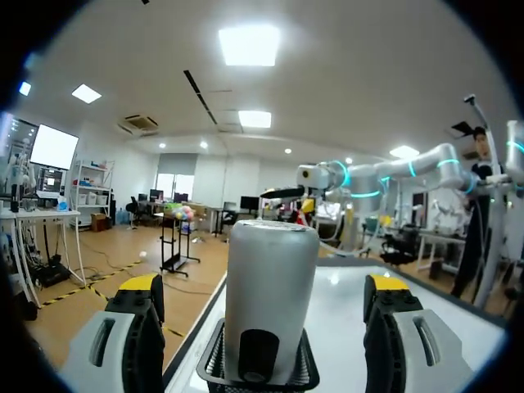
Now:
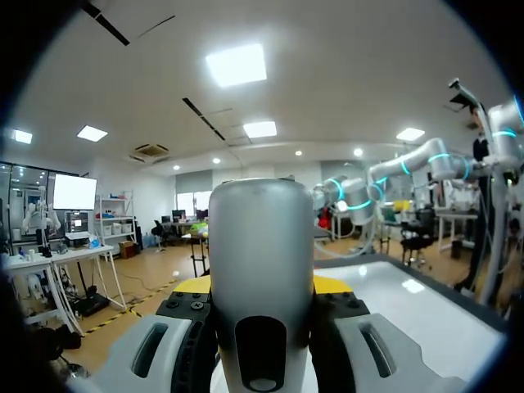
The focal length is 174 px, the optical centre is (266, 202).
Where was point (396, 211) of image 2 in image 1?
[379, 224]
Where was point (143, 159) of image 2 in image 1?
[131, 130]
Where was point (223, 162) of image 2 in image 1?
[210, 147]
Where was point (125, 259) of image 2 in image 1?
[95, 232]
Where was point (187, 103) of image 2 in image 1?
[188, 77]
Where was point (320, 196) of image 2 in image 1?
[325, 174]
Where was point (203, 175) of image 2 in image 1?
[187, 158]
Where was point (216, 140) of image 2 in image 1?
[208, 122]
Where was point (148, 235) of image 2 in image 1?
[122, 211]
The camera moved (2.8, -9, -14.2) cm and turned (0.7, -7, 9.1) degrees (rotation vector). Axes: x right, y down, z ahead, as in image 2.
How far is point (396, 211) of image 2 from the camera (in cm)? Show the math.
Match in image 1: (379, 224)
Lens distortion: too large to triangulate
Estimated depth ≈ 380.0 cm
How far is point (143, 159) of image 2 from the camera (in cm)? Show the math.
Match in image 1: (131, 130)
Lens distortion: too large to triangulate
Estimated depth ≈ 378.6 cm
